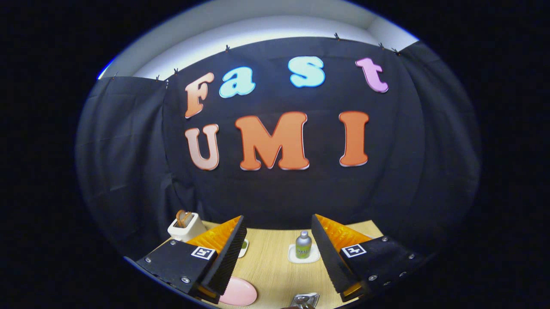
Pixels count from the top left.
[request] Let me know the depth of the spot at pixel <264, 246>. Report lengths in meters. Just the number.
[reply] 0.546
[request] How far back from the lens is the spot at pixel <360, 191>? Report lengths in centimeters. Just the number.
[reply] 64.1
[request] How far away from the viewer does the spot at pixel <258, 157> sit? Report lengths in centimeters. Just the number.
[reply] 70.4
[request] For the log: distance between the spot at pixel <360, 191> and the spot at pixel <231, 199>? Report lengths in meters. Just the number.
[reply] 0.756
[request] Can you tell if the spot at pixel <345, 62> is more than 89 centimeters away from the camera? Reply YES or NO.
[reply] NO
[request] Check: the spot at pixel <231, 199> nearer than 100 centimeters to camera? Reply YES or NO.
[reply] YES
